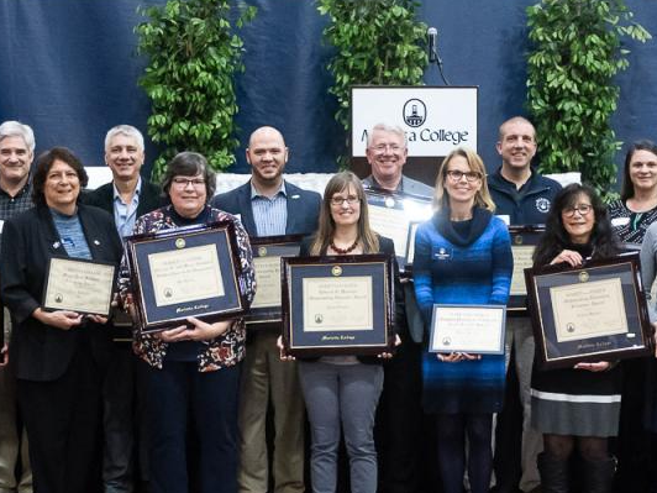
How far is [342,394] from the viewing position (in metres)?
4.24

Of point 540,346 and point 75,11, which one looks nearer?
point 540,346

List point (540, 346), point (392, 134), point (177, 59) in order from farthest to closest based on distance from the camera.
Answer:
point (177, 59), point (392, 134), point (540, 346)

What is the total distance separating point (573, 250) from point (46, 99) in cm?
436

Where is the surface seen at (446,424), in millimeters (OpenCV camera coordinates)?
(426, 642, 4128)

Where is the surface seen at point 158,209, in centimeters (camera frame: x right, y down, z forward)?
(-65, -14, 436)

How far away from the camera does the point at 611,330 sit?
12.9ft

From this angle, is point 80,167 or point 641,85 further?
point 641,85

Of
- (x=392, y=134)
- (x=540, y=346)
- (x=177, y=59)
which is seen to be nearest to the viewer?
(x=540, y=346)

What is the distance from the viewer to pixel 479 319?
402 cm

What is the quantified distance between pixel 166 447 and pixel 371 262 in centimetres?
108

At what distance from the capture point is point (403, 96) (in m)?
6.30

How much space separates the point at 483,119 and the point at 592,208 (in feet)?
11.2

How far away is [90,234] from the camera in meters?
4.30

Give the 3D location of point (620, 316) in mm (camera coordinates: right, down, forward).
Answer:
(1003, 242, 3923)

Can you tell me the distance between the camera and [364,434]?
4231 mm

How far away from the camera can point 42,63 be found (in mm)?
7363

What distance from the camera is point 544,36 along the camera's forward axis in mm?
7049

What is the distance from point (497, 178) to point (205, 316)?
1546mm

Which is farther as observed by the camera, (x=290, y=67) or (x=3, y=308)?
(x=290, y=67)

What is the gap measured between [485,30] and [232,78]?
1.66 m

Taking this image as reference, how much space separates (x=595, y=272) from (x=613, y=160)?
3.41m

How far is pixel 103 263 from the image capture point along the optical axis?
13.9 feet
